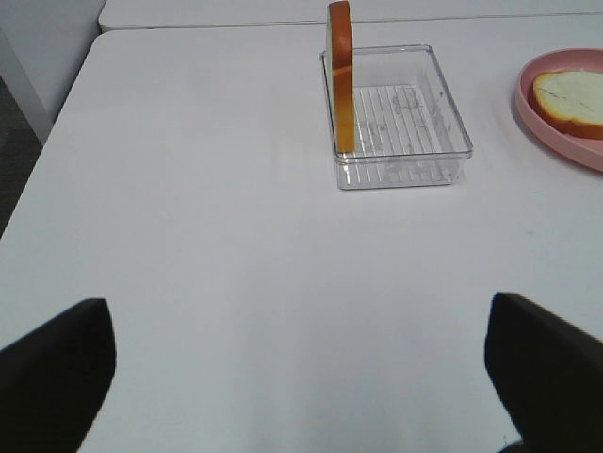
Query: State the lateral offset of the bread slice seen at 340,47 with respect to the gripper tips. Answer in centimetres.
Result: right by 4.3 centimetres
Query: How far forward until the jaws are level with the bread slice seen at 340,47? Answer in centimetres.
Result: 35.7 centimetres
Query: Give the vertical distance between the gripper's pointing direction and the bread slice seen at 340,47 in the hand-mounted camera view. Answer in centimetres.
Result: up by 5.6 centimetres
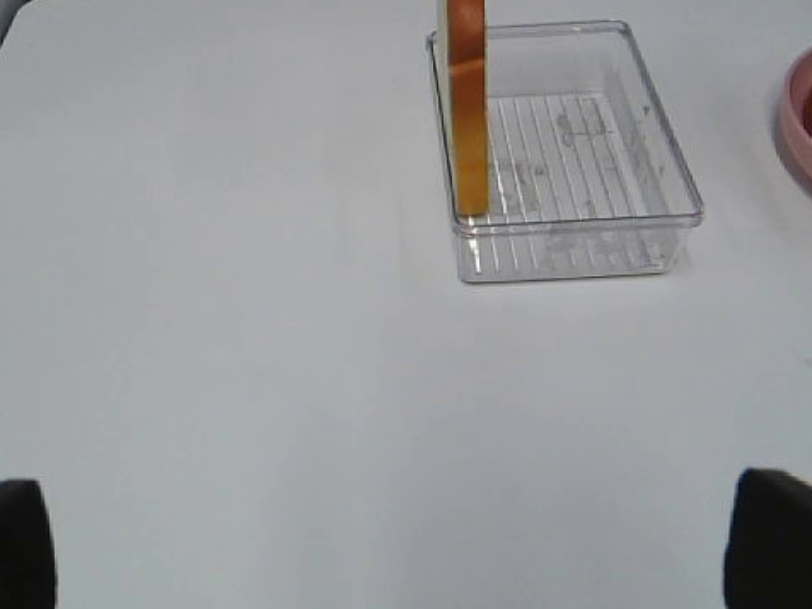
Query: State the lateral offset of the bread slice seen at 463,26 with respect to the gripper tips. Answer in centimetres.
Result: right by 4.3 centimetres
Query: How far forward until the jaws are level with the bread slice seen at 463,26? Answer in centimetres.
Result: 35.7 centimetres
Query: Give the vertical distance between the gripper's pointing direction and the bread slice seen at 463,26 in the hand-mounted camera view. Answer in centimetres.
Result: up by 5.6 centimetres
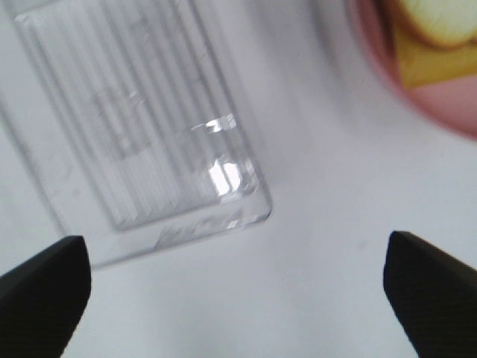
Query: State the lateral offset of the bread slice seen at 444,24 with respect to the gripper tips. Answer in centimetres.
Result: right by 12.5 centimetres
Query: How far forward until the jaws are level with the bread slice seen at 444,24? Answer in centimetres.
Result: 13.2 centimetres
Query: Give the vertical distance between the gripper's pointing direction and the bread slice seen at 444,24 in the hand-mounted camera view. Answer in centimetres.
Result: up by 7.1 centimetres
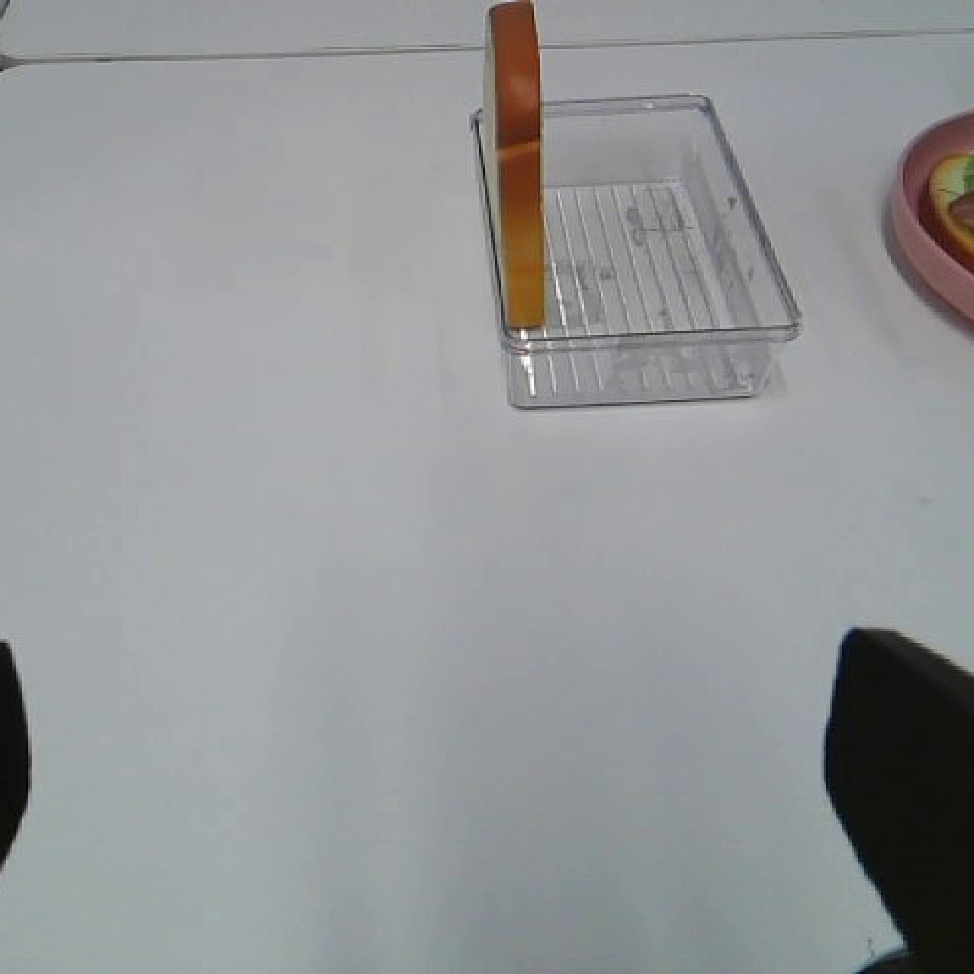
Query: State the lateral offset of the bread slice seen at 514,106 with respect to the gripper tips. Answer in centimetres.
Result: right by 4.3 centimetres
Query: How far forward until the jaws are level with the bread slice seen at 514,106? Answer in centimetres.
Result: 35.6 centimetres
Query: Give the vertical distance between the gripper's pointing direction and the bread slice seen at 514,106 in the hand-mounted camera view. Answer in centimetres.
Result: up by 5.4 centimetres
